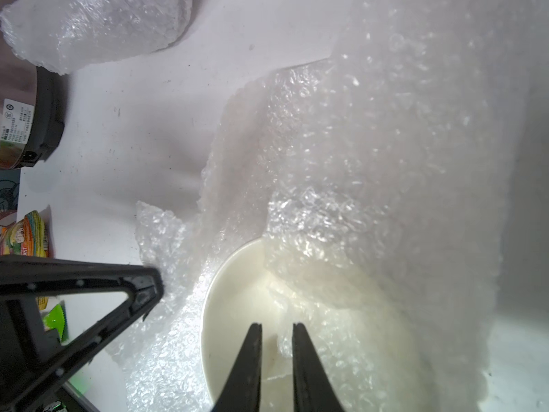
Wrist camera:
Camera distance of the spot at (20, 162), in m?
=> The depth is 0.335 metres.
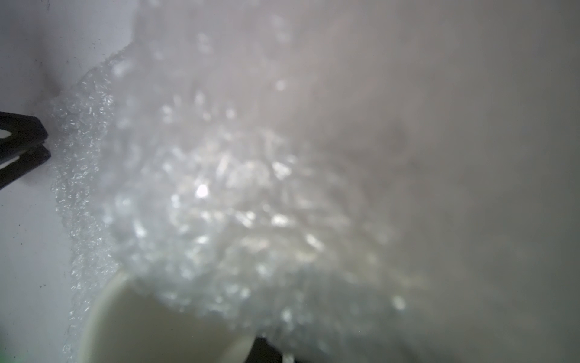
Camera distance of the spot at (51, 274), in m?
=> The depth is 0.179 metres.
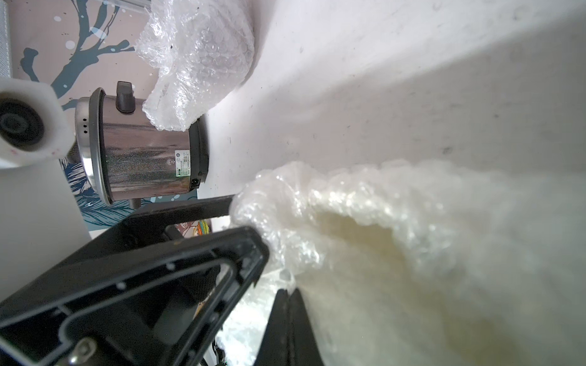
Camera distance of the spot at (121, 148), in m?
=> The depth is 0.351 metres.
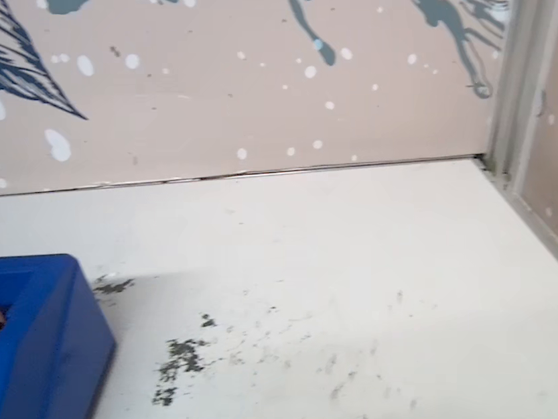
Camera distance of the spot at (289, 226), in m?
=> The depth is 0.394 metres.
